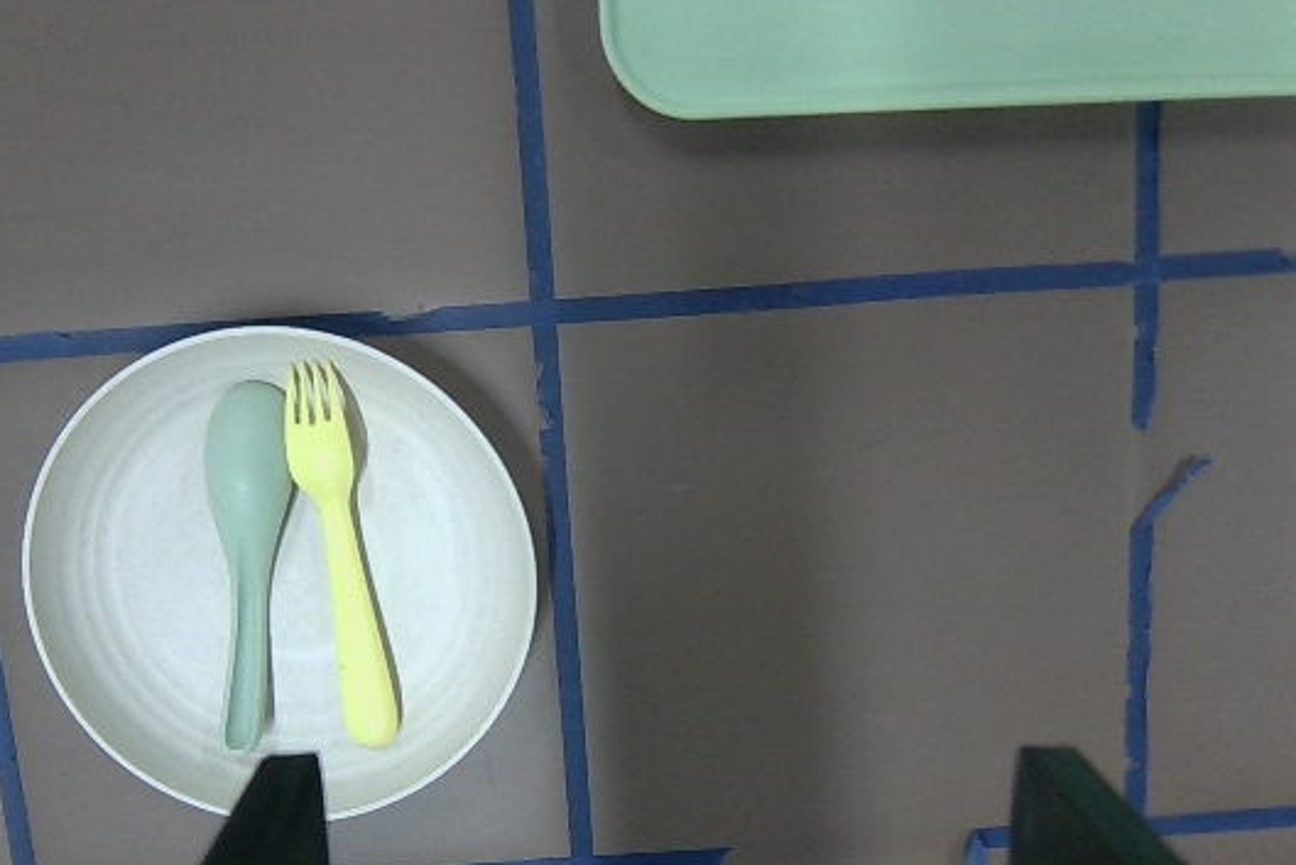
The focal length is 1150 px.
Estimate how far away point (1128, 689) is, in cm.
47.9
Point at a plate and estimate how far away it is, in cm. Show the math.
Position in the image: (126, 564)
Opposite edges: (22, 559), (534, 582)
Size in pixels = √((534 - 22)² + (582 - 559)²) = 513 px
Physical size ≈ 19.6 cm
Depth = focal length × physical size / size in pixels = 1150 × 19.6 / 513 = 43.9 cm
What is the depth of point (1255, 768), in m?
0.486
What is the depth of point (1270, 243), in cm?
44.5
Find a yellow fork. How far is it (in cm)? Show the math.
Position in the image: (322, 459)
Opposite edges: (304, 363), (372, 747)
Size in pixels = √((372 - 304)² + (747 - 363)²) = 390 px
Physical size ≈ 15.4 cm
Depth = focal length × physical size / size in pixels = 1150 × 15.4 / 390 = 45.4 cm
